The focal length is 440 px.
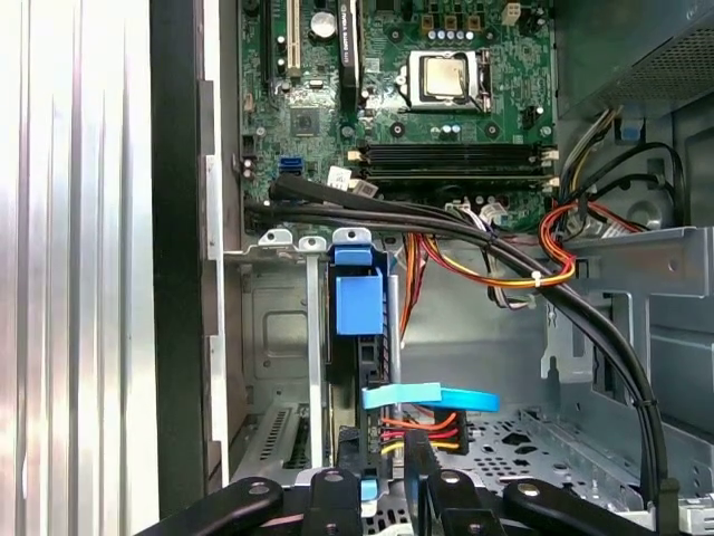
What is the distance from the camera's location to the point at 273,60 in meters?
0.34

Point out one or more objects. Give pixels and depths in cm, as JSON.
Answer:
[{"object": "disk", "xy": [359, 303], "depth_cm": 19.8}]

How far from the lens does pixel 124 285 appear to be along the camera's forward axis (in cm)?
34.8

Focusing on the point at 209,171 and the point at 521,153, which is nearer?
the point at 209,171

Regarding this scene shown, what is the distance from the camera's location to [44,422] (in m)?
0.34

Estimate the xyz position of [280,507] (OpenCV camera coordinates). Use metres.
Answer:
(-0.017, 0.051, 0.096)

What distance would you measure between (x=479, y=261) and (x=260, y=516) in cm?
30.1

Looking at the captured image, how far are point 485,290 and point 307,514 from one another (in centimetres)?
29.9

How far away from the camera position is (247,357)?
347 mm

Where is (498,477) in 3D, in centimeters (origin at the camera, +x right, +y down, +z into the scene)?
(8.2, 11.9, 25.6)

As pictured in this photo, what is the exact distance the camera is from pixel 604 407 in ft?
0.97

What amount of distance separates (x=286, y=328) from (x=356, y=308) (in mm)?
165

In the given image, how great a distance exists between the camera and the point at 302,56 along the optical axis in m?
0.34

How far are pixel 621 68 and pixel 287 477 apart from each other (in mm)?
314

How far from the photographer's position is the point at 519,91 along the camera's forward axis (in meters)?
0.35

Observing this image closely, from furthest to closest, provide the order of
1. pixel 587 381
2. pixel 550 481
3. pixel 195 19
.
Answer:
pixel 587 381
pixel 550 481
pixel 195 19

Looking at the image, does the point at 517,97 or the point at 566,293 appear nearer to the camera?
the point at 566,293

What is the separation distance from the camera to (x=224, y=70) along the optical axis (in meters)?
0.30
